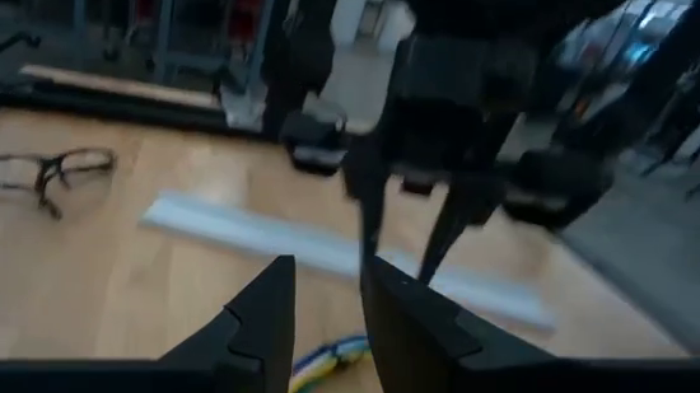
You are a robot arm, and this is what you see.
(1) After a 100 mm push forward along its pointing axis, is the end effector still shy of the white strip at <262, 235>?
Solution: yes
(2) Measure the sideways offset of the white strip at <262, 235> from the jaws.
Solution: left by 43 mm
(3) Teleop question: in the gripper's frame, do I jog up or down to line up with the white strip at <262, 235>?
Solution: down
